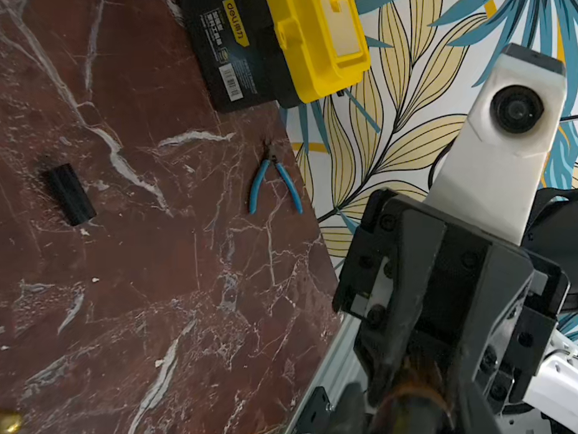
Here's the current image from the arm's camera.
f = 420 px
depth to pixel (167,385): 0.488 m
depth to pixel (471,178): 0.175 m
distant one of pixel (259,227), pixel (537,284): pixel (259,227)
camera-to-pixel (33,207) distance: 0.409 m
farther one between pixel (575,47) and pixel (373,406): pixel (575,47)
